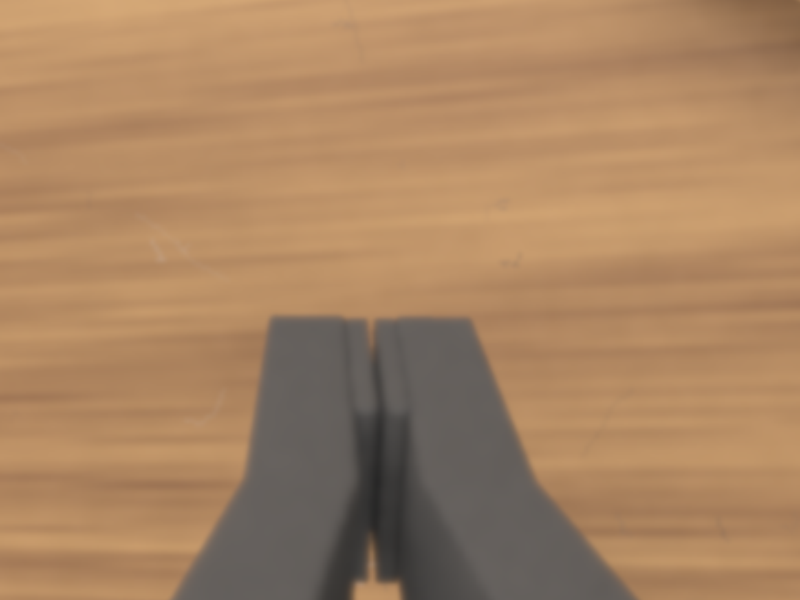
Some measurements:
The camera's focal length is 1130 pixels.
Measured in the wrist cam image, point x=722, y=560's vertical distance from the end effector's aim line is 6 centimeters down.
The left-right offset of point x=722, y=560 with respect to the end effector is 6 centimeters right.
Point x=722, y=560 lies ahead of the gripper tips, along the gripper axis, by 3 centimeters.
